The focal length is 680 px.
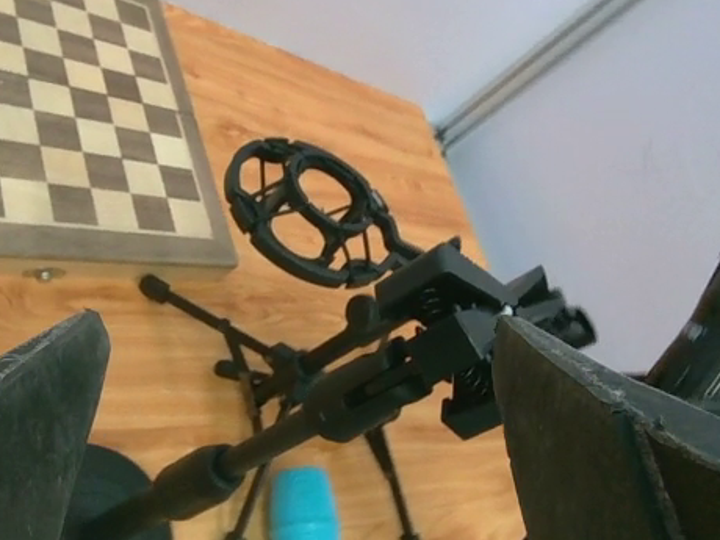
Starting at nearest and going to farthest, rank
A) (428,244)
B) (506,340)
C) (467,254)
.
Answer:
(506,340) → (428,244) → (467,254)

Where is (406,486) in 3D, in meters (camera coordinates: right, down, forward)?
(0.036, 0.176, 0.562)

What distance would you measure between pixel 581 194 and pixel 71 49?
62.9cm

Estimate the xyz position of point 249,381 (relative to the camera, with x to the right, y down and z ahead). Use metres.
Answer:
(-0.078, 0.078, 0.472)

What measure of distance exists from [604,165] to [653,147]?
58 millimetres

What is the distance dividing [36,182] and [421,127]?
0.596 metres

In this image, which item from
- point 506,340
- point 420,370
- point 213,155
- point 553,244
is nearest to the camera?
point 506,340

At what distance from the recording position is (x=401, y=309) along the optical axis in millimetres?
197

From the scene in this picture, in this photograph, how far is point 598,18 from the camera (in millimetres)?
861

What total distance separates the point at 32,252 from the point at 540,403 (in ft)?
1.173

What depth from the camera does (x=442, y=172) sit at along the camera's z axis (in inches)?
35.28

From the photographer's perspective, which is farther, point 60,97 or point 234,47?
point 234,47

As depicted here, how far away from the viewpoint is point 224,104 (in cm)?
64.0

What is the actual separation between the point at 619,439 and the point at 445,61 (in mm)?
843

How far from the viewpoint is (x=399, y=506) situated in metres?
0.524

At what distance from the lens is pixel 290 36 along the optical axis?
29.65 inches

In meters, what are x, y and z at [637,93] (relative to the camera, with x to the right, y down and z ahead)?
(0.334, -0.215, 0.840)

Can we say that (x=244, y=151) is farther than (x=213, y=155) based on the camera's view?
No

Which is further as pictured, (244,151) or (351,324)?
(351,324)

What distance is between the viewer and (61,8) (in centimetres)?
51.1

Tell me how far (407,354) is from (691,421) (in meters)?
0.111

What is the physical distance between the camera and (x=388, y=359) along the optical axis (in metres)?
0.209

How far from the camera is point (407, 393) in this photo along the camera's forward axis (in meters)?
0.209
